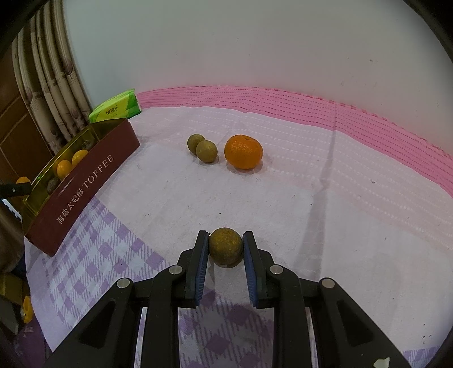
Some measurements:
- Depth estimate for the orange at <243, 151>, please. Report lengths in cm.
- ~16.4 cm
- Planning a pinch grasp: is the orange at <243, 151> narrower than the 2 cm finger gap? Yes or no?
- No
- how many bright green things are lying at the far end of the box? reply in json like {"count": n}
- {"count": 1}
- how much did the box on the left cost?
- can't tell from the photo
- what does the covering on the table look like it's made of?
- some kind of fabric
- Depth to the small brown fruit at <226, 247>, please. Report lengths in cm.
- ~10.6 cm
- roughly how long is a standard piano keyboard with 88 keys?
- about 1.2 metres
